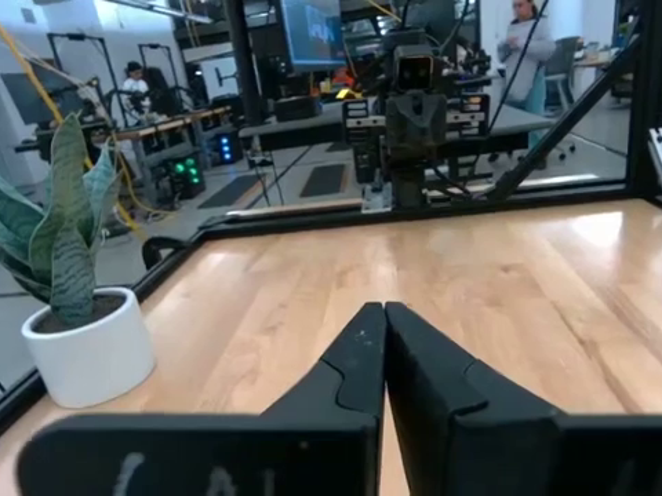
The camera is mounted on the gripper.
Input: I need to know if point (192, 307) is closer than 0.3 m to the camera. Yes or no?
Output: no
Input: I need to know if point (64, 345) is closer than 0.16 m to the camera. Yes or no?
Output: no
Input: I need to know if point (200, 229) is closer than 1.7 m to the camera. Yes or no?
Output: yes
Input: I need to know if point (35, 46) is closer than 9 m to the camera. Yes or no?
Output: yes
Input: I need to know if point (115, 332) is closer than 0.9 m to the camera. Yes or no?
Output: yes
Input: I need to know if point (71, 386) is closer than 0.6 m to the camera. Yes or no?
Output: yes
